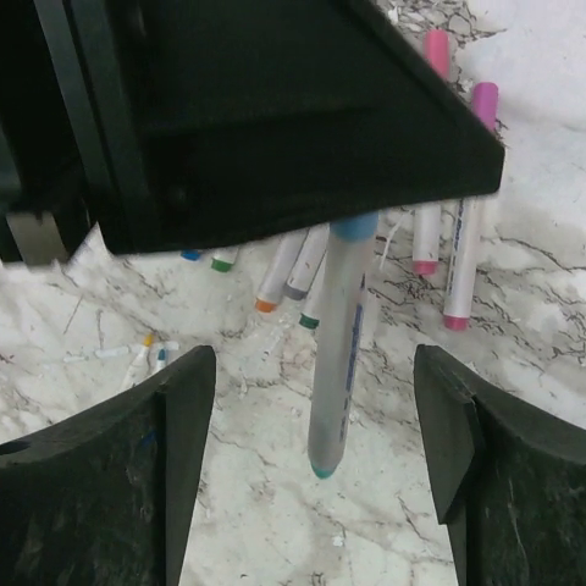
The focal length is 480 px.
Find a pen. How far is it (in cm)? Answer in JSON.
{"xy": [352, 237], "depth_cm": 11.9}
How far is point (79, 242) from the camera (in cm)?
7.9
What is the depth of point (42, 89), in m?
0.076
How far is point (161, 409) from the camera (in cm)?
10.1
